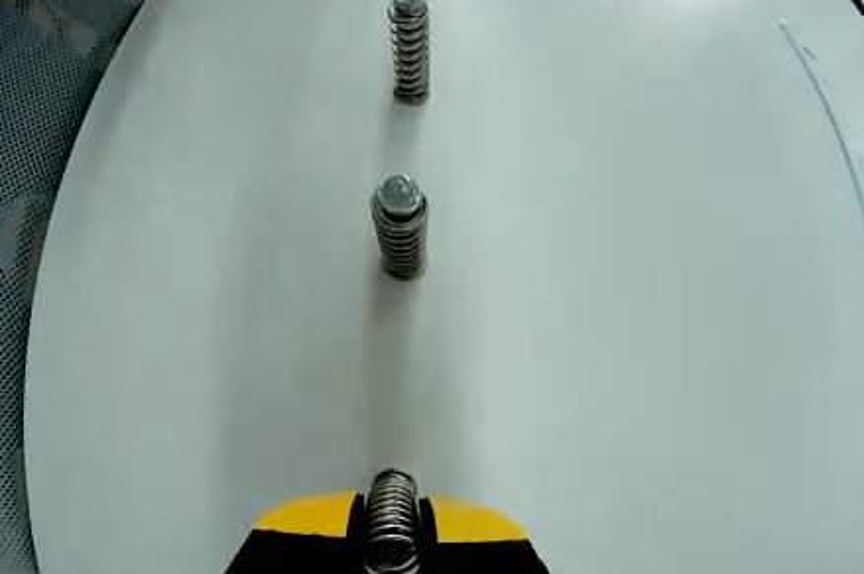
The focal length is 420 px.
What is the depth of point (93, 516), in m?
0.146
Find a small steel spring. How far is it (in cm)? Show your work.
Pixel: (398, 207)
Opposite edges: (376, 227), (426, 227)
Size in the image = 426 - 376 = 50 px
Actual size ≈ 1.3 cm
Distance from the camera = focal length × actual size / size in the image = 420 × 1.3 / 50 = 10.9 cm
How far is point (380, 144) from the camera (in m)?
0.173
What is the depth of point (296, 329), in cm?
15.8
